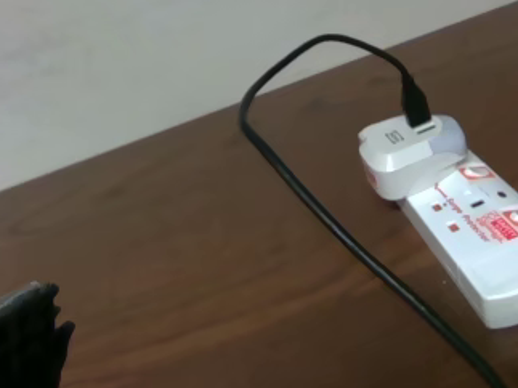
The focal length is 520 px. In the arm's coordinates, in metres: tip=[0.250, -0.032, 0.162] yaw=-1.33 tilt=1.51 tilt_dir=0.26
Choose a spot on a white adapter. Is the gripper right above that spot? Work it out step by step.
White adapter: pixel (401, 151)
Where the gripper would land: below the image
Error right in the image ≈ 0.035 m
Error up in the image ≈ 0.233 m
Image right, in the arm's axes = (cos(yaw), sin(yaw)) = (cos(-1.33), sin(-1.33)) = (0.238, -0.971)
Image up, in the arm's axes = (-sin(yaw), cos(yaw)) = (0.971, 0.238)
Move = error right × image right + error up × image up = 0.035 × (0.238, -0.971) + 0.233 × (0.971, 0.238) = (0.235, 0.021) m
Goal = tip + move = (0.250, -0.032) + (0.235, 0.021) = (0.485, -0.011) m
Length of the move = √(0.235² + 0.021²) = 0.236 m
Lined up (within 0.02 m)? 0.236 ≥ 0.02, so no
